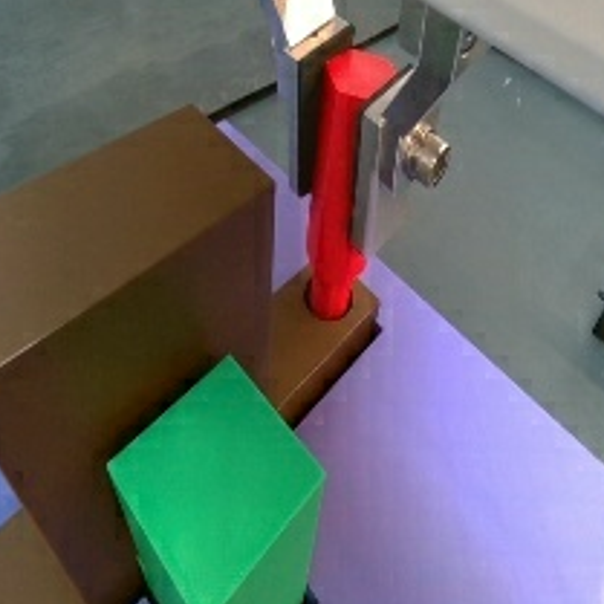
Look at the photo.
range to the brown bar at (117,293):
8 cm.
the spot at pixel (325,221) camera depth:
14 cm.
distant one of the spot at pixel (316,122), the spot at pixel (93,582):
The spot at pixel (316,122).
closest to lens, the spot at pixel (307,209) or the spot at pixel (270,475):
The spot at pixel (270,475).
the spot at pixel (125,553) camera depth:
11 cm.
